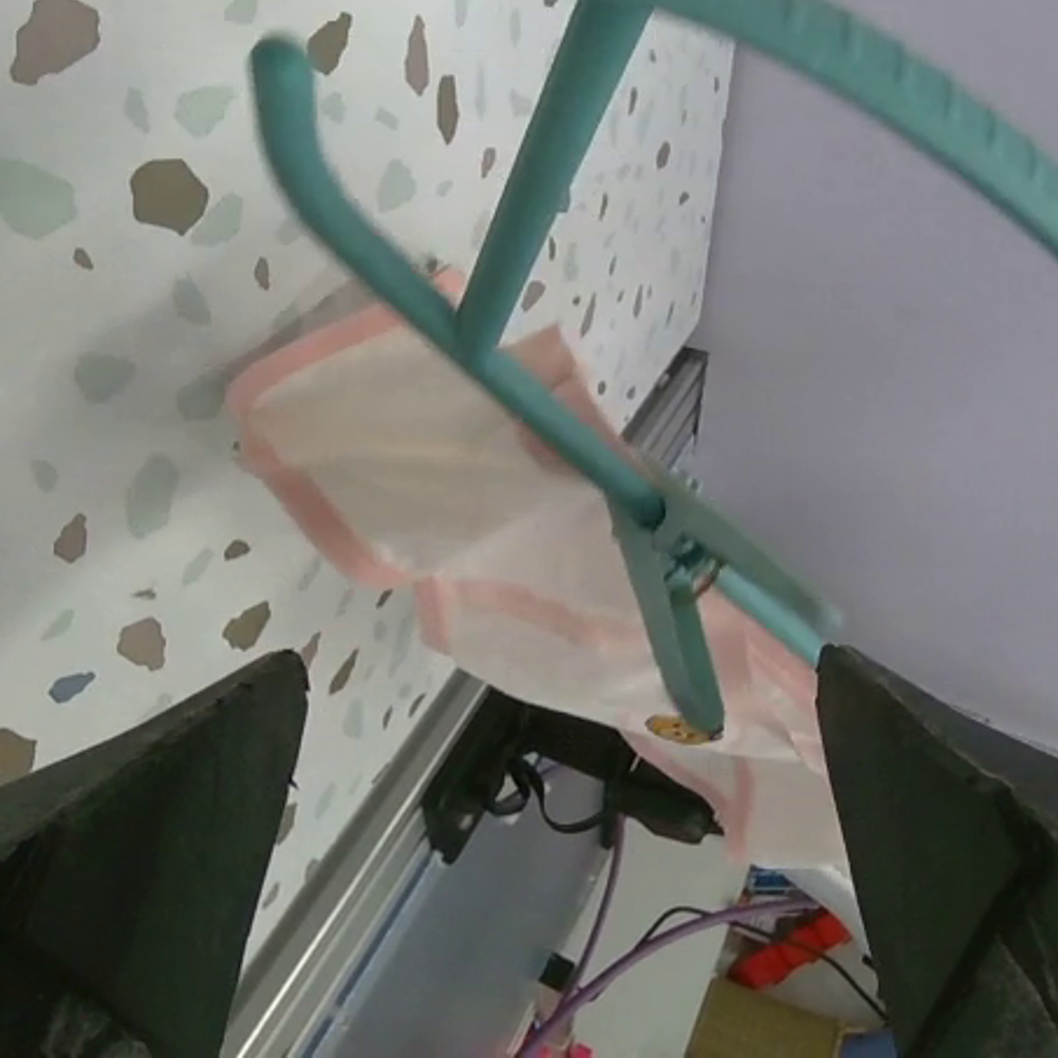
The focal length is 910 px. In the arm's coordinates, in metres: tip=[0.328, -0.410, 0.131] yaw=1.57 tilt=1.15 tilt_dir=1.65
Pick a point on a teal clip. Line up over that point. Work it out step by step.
Teal clip: at (666, 615)
Spot straight below the gripper: (26, 453)
Gap right in the image ≈ 0.016 m
Gap up in the image ≈ -0.002 m
Image right, in the arm's axes = (cos(yaw), sin(yaw)) = (cos(1.57), sin(1.57)) = (0.001, 1.000)
Image up, in the arm's axes = (-sin(yaw), cos(yaw)) = (-1.000, 0.001)
Move = gap right × image right + gap up × image up = 0.016 × (0.001, 1.000) + (-0.002) × (-1.000, 0.001) = (0.002, 0.016) m
Goal = tip + move = (0.328, -0.410) + (0.002, 0.016) = (0.330, -0.394) m
Distance to move = √(0.002² + 0.016²) = 0.016 m
Lined up before moving (within 0.02 m)? 0.016 < 0.02, so yes
